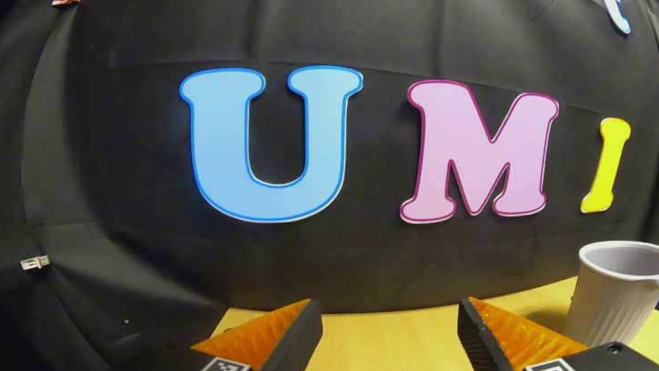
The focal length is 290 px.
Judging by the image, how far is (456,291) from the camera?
60.6cm

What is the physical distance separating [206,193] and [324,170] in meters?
0.226

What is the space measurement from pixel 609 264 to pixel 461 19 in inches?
26.34

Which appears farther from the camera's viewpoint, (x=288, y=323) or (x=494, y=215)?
(x=494, y=215)

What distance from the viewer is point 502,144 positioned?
484 mm

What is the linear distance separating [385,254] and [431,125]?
11.84 inches

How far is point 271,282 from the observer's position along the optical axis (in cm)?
59.2

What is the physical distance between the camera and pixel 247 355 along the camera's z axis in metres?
0.090

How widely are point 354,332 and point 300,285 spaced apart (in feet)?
0.588

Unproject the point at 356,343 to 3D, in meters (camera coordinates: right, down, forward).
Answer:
(0.039, 0.395, 0.549)

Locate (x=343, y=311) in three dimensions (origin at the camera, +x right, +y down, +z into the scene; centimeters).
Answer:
(1.8, 34.6, 64.0)

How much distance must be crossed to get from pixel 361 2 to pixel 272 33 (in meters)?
0.171

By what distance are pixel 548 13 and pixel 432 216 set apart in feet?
1.969

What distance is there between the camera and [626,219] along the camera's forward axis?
1.742 ft

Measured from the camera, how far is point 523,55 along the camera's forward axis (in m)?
0.432

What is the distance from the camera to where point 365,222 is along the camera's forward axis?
53.7cm

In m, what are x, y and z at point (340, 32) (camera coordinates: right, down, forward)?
(0.005, -0.296, 0.436)

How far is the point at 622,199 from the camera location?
0.513m

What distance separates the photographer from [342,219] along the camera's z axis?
0.534m
